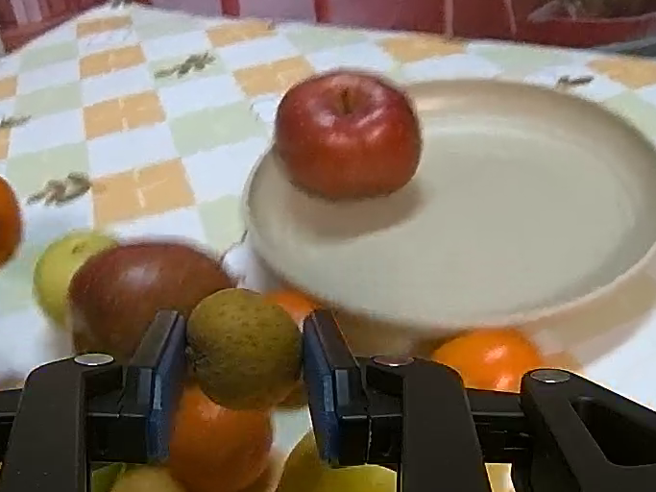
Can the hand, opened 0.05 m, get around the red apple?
No.
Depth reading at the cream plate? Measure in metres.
Around 0.322 m.
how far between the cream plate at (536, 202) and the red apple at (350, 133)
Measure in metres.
About 0.097 m.
